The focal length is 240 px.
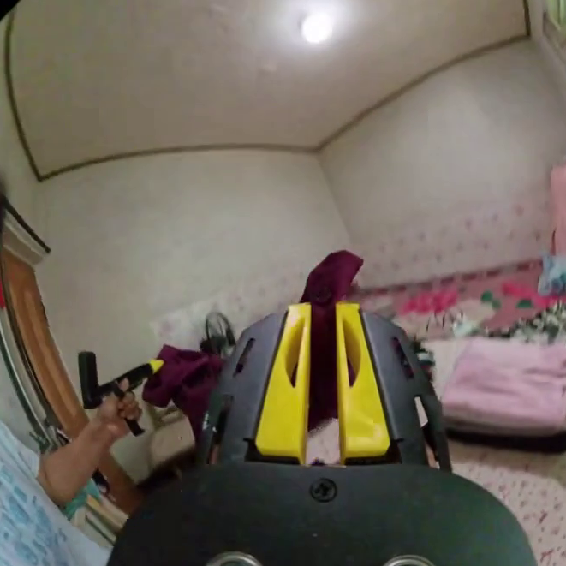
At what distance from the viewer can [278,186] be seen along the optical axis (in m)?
2.650

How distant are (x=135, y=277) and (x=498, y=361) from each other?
2306 millimetres

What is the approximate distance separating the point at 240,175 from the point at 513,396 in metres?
2.723

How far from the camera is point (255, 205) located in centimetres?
249.1

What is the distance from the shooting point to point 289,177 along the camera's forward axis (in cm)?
272.9

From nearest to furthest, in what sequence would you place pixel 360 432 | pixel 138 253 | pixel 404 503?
pixel 404 503, pixel 360 432, pixel 138 253

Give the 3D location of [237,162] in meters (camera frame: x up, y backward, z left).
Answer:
(1.307, -2.458, 0.520)

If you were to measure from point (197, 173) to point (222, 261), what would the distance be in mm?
943

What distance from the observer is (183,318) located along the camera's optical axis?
78.74 inches

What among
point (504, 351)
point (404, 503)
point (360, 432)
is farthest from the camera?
point (504, 351)

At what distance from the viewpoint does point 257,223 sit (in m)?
2.471

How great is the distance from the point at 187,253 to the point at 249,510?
89.19 inches

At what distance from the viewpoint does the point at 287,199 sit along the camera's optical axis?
2.671 metres

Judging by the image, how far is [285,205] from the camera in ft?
8.710

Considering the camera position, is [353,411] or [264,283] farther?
[264,283]

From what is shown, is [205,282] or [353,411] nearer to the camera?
[353,411]

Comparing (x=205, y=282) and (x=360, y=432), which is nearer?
(x=360, y=432)

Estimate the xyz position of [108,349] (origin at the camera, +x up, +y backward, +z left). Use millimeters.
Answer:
(-489, -1635, 1428)

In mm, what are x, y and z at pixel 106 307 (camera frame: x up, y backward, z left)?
(-165, -1698, 1451)

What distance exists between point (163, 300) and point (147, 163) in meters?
1.317

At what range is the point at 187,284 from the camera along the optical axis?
81.36 inches

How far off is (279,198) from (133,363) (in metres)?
2.168

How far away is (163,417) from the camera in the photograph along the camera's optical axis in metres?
1.703
